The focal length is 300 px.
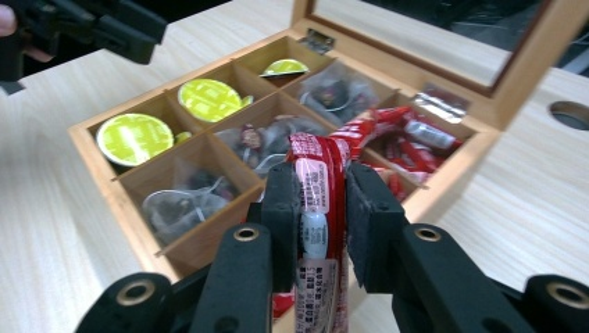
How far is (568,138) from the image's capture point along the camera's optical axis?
0.990 ft

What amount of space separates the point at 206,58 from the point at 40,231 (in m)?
0.288

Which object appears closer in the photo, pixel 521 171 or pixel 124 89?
pixel 521 171

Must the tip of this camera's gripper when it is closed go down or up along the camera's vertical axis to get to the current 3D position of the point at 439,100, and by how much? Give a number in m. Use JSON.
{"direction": "up", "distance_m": 0.057}

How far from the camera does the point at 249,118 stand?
0.794ft

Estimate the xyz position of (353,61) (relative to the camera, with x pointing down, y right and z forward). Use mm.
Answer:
(-95, 54, 274)

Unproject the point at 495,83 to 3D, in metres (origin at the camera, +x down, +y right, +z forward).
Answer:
(-0.056, 0.137, 0.204)

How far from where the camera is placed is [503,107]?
0.670 feet

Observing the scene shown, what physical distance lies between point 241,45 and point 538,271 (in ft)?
1.434

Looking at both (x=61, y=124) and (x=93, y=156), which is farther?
(x=61, y=124)

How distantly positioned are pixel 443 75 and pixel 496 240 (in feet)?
0.443

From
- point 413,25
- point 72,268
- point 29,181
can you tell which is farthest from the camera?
point 413,25

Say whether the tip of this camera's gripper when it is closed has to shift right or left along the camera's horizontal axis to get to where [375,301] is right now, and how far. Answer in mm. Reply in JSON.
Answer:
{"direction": "right", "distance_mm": 48}

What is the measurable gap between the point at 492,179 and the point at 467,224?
60 millimetres

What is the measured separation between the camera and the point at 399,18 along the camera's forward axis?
49.0 centimetres

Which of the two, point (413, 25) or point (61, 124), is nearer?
point (61, 124)

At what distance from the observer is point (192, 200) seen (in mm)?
206

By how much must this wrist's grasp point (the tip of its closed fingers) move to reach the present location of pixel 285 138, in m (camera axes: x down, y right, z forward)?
(-0.028, -0.015, 0.116)

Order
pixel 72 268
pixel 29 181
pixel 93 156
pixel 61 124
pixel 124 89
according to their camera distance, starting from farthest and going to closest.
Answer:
pixel 124 89 > pixel 61 124 > pixel 29 181 > pixel 72 268 > pixel 93 156

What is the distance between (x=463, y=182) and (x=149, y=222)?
0.219 meters

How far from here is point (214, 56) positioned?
1.437 ft

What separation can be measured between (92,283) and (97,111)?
0.227 metres

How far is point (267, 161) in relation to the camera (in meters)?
0.221

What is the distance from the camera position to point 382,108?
0.237 m

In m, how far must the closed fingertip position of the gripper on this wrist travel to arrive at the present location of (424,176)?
0.123

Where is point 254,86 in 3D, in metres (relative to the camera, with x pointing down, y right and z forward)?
(-0.073, -0.036, 0.276)

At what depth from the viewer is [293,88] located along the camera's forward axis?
257 millimetres
